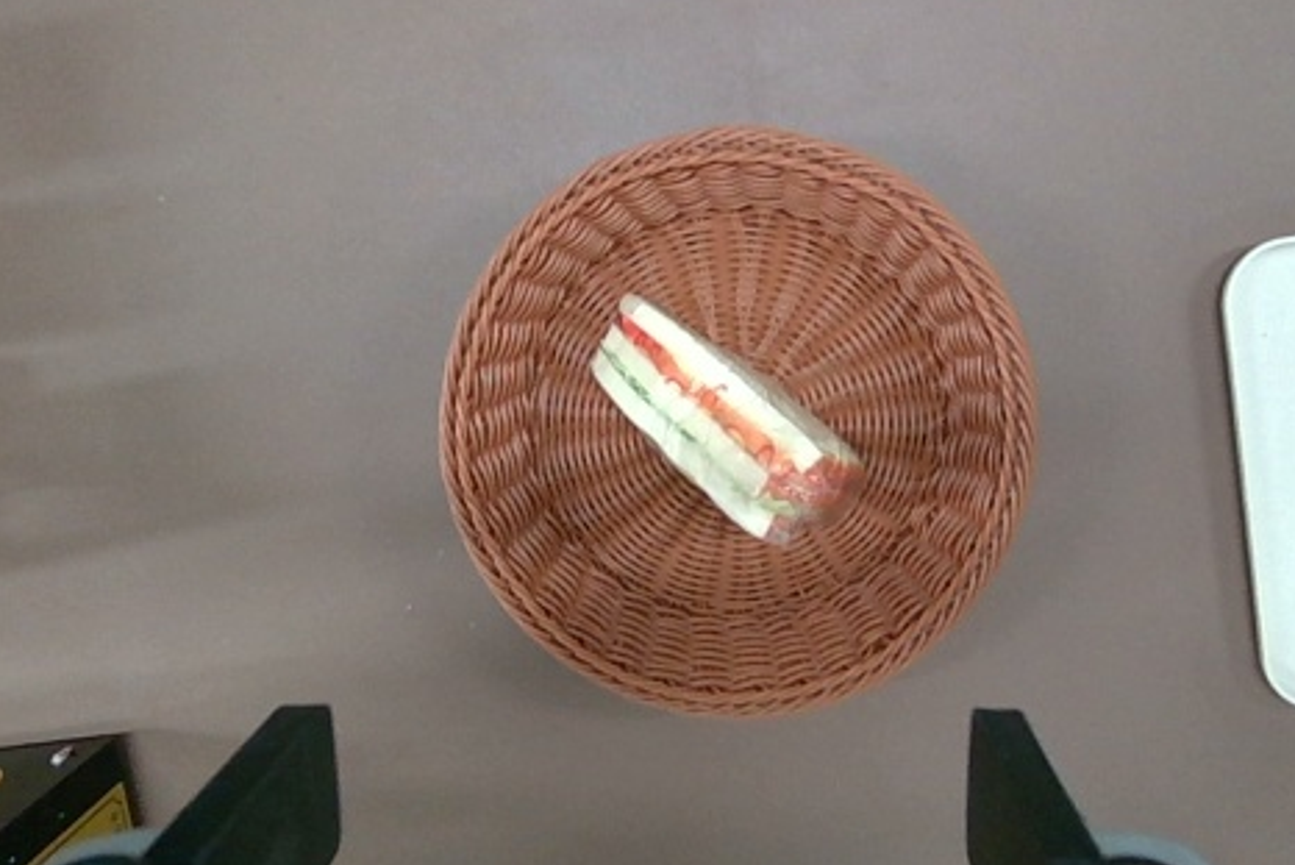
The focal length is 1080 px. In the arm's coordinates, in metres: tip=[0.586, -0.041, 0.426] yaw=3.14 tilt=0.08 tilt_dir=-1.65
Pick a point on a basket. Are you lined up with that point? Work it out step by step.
Basket: at (810, 260)
Going straight down, the gripper lands at: (706, 433)
Error right in the picture ≈ 0.054 m
Error up in the picture ≈ 0.080 m
Picture right, in the arm's axes = (cos(yaw), sin(yaw)) = (cos(3.14), sin(3.14)) = (-1.000, 0.002)
Picture up, in the arm's axes = (-sin(yaw), cos(yaw)) = (-0.002, -1.000)
Move = error right * picture right + error up * picture up = 0.054 * (-1.000, 0.002) + 0.080 * (-0.002, -1.000) = (-0.054, -0.080) m
Target = tip + move = (0.586, -0.041) + (-0.054, -0.080) = (0.532, -0.121) m
Distance to move = sqrt((-0.054)^2 + (-0.080)^2) = 0.097 m
Lined up (within 0.02 m)? 0.097 >= 0.02, so no
